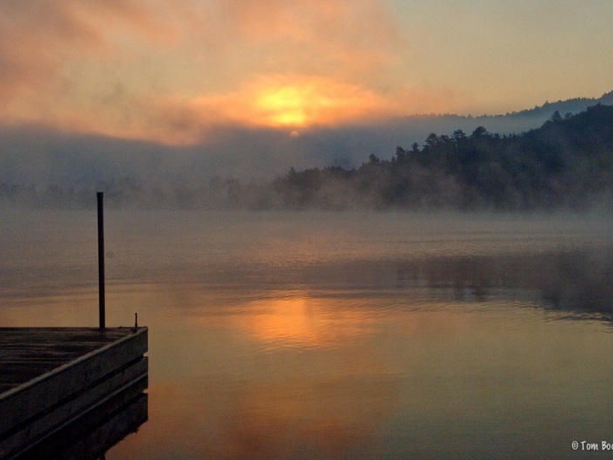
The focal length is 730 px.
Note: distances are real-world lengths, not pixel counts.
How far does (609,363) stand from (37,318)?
17157mm

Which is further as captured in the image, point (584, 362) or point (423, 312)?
point (423, 312)

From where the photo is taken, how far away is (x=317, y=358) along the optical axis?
17453mm

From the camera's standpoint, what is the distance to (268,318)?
23625 millimetres

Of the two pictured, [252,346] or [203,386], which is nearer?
[203,386]

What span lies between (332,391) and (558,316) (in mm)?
11537

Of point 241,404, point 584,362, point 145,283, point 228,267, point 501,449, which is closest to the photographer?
point 501,449

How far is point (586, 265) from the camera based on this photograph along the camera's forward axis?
135ft

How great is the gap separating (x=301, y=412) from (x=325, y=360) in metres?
4.14

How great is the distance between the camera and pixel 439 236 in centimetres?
7694

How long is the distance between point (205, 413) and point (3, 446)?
14.8 ft

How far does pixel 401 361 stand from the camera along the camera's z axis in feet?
56.3

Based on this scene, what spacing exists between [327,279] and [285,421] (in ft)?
77.1

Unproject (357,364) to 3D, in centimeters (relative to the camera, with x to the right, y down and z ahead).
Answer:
(117, 311, 1686)

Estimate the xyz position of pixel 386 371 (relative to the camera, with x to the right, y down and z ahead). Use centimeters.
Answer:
(179, 316, 1628)

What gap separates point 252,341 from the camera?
19.4m

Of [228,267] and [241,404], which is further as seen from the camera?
[228,267]

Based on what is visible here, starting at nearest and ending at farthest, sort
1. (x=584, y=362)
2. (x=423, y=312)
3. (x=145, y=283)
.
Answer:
(x=584, y=362)
(x=423, y=312)
(x=145, y=283)

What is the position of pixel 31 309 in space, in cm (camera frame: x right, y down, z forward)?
(-968, 280, 2561)

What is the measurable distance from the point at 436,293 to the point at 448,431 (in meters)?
18.3

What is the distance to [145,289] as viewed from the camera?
104 ft

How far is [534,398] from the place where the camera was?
13.8 metres

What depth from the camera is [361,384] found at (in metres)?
15.1
